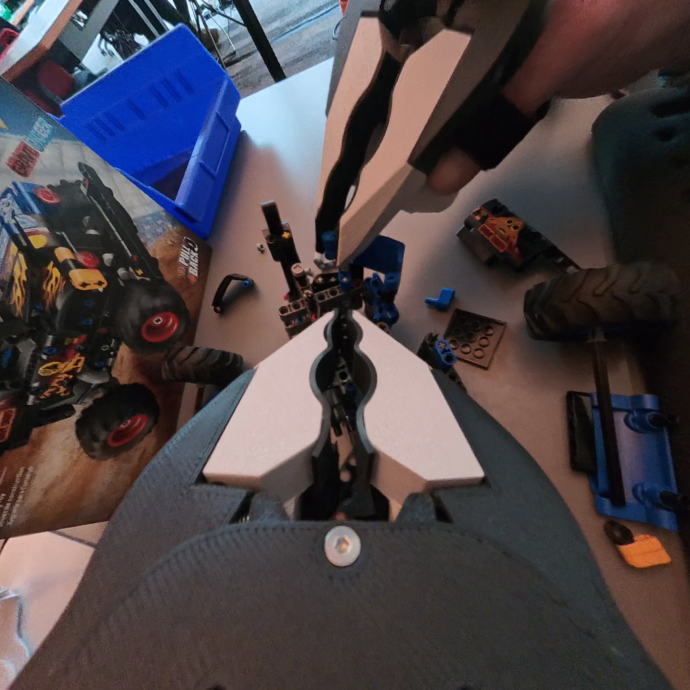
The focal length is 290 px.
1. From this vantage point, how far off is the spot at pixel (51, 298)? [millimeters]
About 185 mm.
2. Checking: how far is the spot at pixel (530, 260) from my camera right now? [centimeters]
About 17.2 cm.
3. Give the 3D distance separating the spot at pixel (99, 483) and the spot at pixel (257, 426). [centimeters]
About 20.2 cm.
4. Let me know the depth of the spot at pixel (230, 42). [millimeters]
About 2272 mm.
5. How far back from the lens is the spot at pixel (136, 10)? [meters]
About 1.891 m.
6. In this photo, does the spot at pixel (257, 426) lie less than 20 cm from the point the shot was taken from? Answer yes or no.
Yes.
